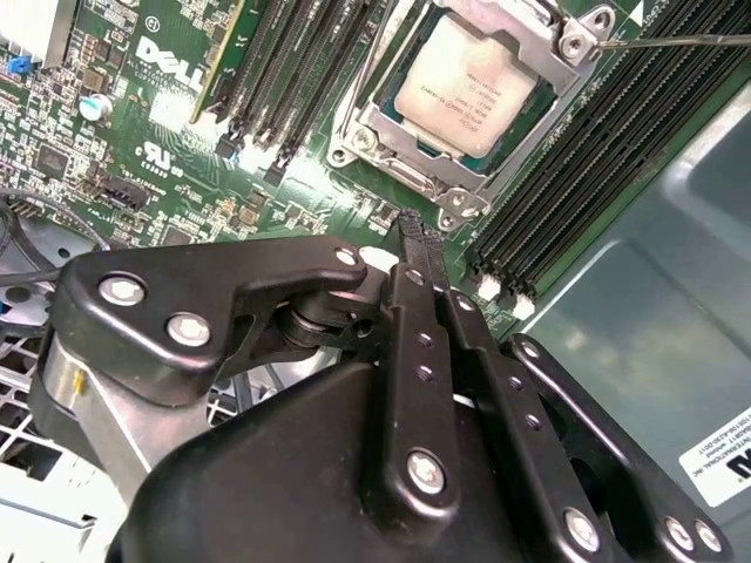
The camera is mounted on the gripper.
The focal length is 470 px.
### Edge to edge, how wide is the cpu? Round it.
0.04 m

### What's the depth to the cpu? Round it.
0.17 m

